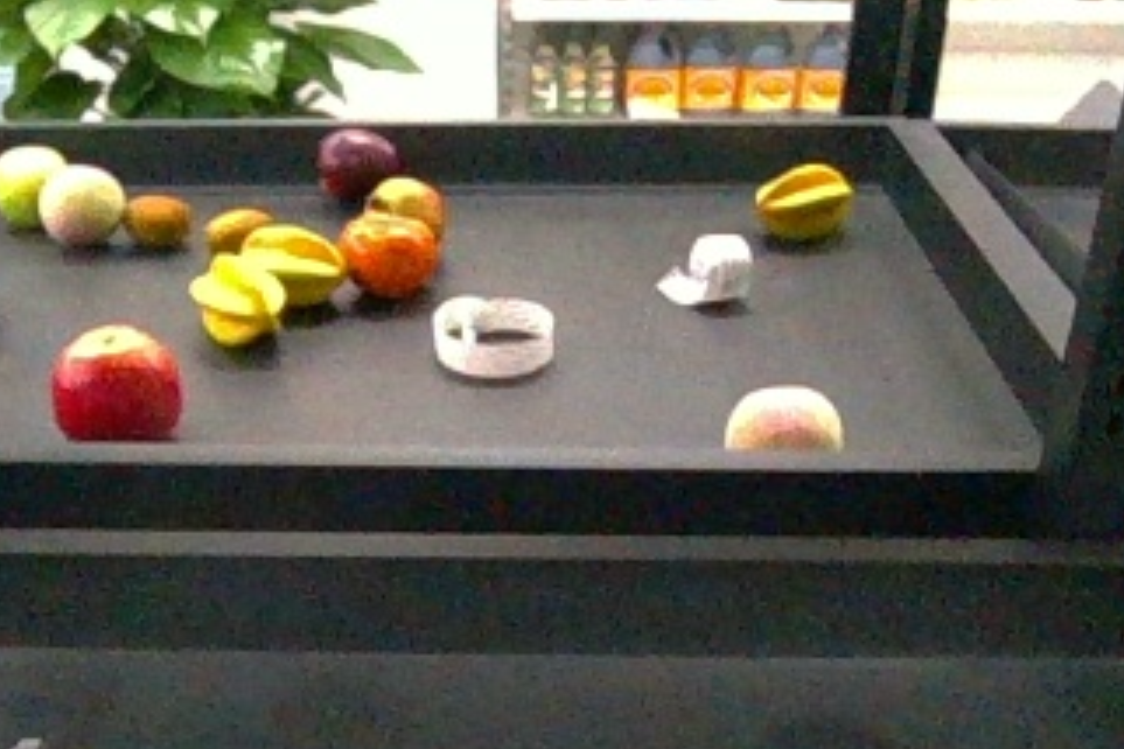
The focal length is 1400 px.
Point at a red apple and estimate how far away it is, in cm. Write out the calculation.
Position in the image: (117, 383)
Edges: (54, 383), (180, 383)
Span in the image = 180 - 54 = 126 px
Physical span ~ 9.0 cm
Distance from the camera = focal length * physical span / span in the image = 1400 * 9.0 / 126 = 100.0 cm
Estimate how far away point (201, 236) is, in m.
1.399
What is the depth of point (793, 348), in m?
1.151
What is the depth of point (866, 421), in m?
1.035
